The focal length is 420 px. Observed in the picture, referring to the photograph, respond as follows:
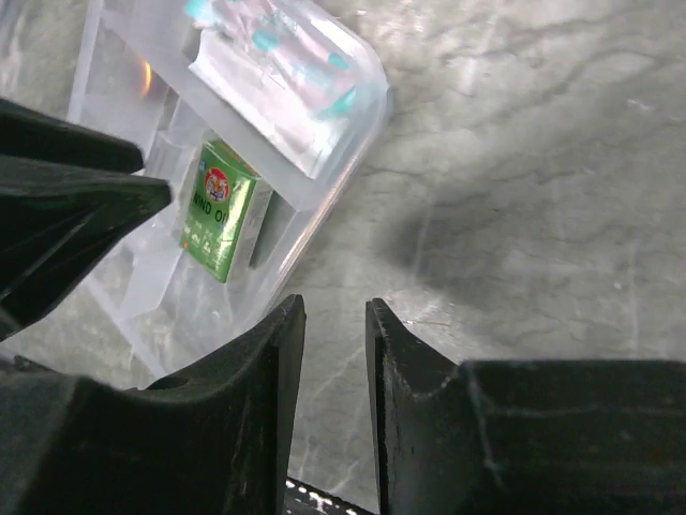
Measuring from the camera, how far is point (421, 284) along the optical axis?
165mm

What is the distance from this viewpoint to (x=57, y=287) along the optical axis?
15.9cm

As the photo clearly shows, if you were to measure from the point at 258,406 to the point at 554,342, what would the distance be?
0.354 feet

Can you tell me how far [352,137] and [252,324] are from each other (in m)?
0.114

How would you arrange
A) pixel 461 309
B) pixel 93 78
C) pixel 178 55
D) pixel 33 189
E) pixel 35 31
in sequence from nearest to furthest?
1. pixel 33 189
2. pixel 461 309
3. pixel 178 55
4. pixel 93 78
5. pixel 35 31

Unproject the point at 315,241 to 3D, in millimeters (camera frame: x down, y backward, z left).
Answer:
(-6, -189, 16)

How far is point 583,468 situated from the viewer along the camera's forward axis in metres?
0.029

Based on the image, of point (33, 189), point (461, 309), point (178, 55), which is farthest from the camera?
point (178, 55)

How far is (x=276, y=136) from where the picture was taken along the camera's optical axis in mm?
175

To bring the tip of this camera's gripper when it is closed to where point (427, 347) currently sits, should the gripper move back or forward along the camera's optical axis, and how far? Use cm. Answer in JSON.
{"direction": "back", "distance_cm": 5.3}

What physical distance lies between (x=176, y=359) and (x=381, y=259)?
17.1 cm

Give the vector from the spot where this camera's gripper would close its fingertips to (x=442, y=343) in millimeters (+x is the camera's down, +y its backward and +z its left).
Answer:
(18, -16, -39)

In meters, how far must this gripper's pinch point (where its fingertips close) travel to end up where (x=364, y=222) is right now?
0.039

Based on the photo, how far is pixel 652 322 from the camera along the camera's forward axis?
12.6 cm

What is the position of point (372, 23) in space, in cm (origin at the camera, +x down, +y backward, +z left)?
(-8.5, -15.4, -0.8)

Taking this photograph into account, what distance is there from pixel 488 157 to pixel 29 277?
0.168m

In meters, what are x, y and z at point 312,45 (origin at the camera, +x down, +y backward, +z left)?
(-0.080, -0.161, 0.015)

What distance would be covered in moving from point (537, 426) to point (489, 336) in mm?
130

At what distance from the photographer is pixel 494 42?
134 millimetres

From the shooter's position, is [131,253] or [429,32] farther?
[131,253]

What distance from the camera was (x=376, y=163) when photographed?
0.540 feet

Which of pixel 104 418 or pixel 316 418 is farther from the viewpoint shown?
pixel 316 418

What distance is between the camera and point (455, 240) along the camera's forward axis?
15.4cm

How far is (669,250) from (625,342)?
0.031 metres

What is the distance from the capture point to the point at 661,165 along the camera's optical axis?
11.7 centimetres

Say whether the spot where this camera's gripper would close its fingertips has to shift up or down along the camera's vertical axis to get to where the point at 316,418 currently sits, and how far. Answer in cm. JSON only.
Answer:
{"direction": "down", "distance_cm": 6.6}

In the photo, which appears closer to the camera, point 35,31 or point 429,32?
point 429,32
